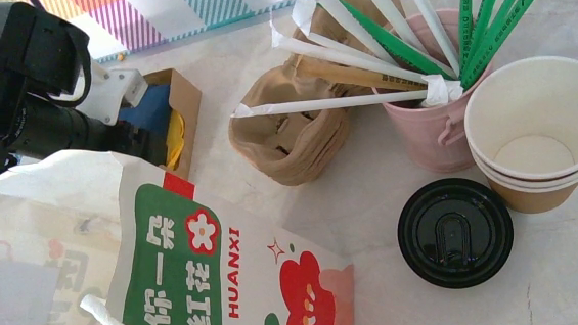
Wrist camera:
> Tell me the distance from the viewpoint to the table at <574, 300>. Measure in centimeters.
31.5 centimeters
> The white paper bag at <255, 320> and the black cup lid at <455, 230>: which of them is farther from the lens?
the black cup lid
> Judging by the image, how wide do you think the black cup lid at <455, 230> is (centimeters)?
9.1 centimeters
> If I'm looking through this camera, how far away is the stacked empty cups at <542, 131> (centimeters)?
32.9 centimeters
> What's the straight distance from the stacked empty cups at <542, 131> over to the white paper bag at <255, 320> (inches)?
10.7 inches
